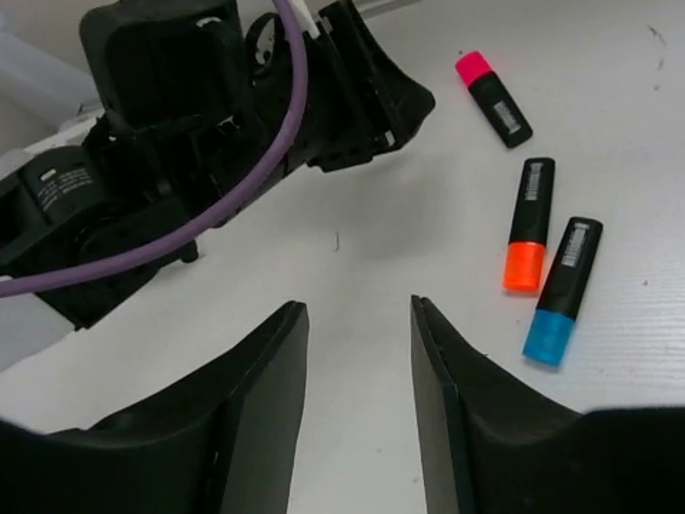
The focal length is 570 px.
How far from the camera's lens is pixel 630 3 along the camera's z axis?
1.437 feet

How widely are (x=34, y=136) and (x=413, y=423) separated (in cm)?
85.1

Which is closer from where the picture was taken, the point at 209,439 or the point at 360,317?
the point at 209,439

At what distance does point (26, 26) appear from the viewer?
0.825 meters

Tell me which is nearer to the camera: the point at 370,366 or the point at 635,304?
the point at 635,304

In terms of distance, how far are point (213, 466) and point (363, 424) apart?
37.7cm

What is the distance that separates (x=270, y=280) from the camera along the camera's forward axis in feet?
1.755

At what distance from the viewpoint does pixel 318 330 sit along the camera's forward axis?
48.3cm

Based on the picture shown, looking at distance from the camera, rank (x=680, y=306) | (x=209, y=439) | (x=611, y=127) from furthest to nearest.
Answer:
(x=611, y=127) → (x=680, y=306) → (x=209, y=439)

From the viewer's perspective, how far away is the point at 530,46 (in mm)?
476

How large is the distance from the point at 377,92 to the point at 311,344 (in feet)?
0.737

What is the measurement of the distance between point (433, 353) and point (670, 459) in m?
0.071

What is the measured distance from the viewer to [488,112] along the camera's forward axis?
1.509 feet

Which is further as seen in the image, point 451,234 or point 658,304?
point 451,234

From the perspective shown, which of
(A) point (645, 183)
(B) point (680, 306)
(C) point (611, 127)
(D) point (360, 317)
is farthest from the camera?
(D) point (360, 317)

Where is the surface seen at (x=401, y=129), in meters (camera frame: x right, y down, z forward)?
(0.039, -0.085, 0.370)

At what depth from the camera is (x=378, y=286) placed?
468 mm

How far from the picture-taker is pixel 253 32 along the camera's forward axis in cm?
29.6

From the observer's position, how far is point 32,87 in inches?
36.58

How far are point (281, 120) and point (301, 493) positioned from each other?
0.925 feet

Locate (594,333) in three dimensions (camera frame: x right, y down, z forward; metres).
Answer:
(0.166, 0.050, 0.362)

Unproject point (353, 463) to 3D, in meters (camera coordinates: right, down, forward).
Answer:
(0.008, 0.152, 0.421)

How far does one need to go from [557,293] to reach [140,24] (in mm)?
290
